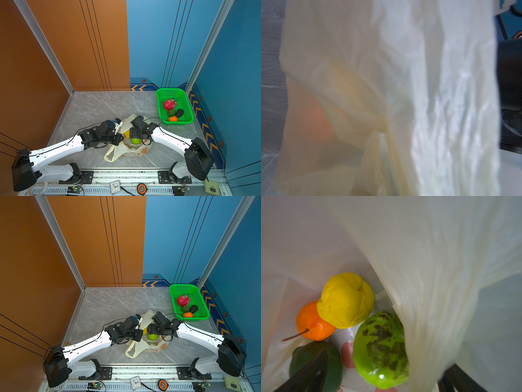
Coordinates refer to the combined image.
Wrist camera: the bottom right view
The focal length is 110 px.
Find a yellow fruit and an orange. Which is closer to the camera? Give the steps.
Yellow fruit: at (345, 299), depth ≈ 12.5 cm
Orange: at (311, 321), depth ≈ 16.3 cm
Comparison: 12.5 < 16.3
Closer to the camera: yellow fruit
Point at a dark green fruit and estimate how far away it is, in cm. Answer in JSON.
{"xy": [303, 357], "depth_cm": 16.2}
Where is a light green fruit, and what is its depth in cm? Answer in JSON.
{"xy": [379, 349], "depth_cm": 8.9}
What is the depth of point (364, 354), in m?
0.091
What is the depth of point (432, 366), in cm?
7.4
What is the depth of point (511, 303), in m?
0.133
